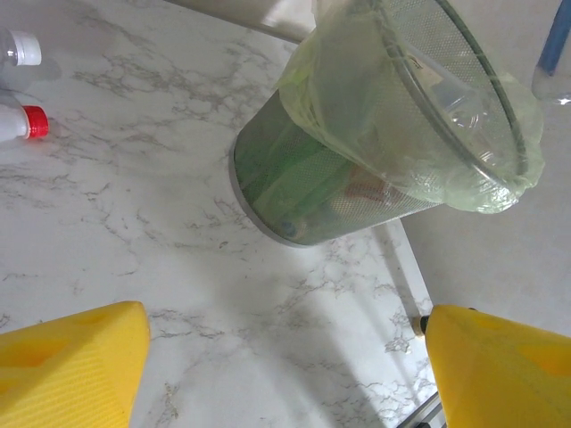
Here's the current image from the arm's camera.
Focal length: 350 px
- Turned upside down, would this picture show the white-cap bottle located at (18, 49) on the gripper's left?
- no
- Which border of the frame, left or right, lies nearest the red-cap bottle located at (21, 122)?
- left
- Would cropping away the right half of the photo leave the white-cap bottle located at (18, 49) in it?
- yes
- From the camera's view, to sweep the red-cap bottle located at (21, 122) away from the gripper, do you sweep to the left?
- yes
